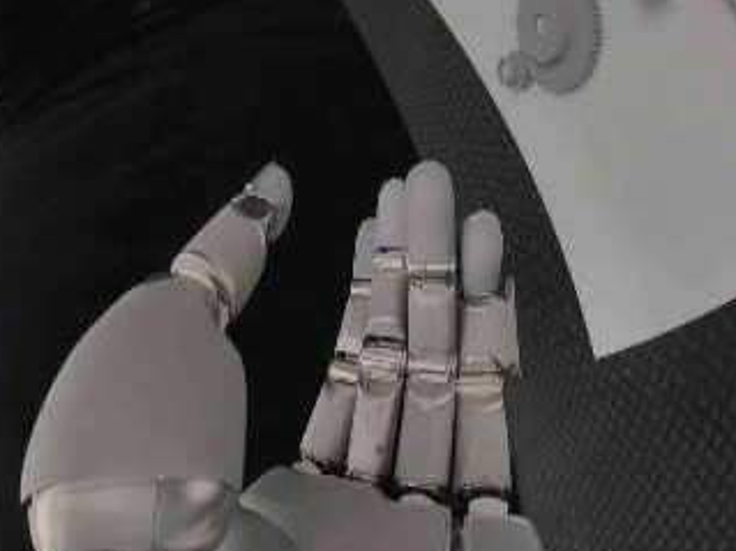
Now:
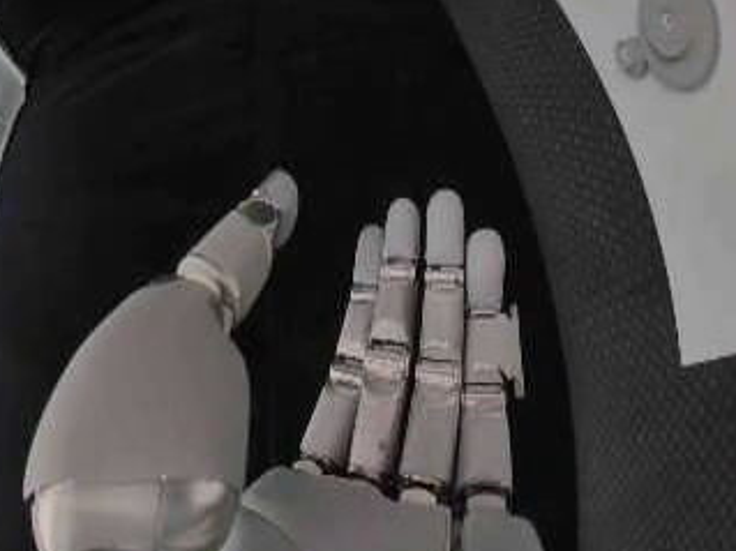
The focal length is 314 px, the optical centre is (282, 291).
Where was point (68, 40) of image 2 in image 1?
[25, 94]
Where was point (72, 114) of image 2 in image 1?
[31, 168]
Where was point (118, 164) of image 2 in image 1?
[76, 218]
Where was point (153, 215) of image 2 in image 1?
[110, 266]
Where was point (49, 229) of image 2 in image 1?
[12, 285]
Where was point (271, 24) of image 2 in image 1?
[216, 69]
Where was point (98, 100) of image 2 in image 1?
[54, 154]
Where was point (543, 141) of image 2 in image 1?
[451, 162]
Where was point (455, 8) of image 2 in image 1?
[374, 44]
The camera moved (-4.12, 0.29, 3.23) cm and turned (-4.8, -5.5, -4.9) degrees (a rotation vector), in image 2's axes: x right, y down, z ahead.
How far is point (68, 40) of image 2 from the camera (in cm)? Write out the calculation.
Same point in image 1: (25, 94)
Lens distortion: too large to triangulate
Depth ≈ 113.7 cm
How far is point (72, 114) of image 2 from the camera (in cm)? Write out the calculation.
Same point in image 1: (31, 168)
Lens distortion: too large to triangulate
Depth ≈ 102.1 cm
